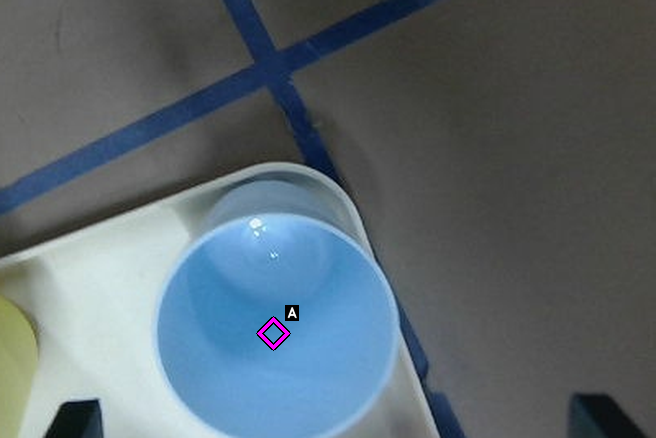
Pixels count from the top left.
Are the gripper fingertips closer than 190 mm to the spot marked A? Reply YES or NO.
YES
